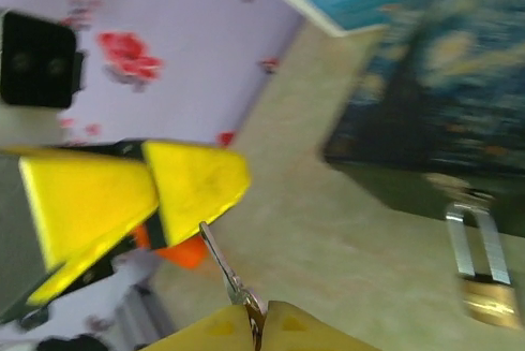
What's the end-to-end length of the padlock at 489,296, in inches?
2.8 inches
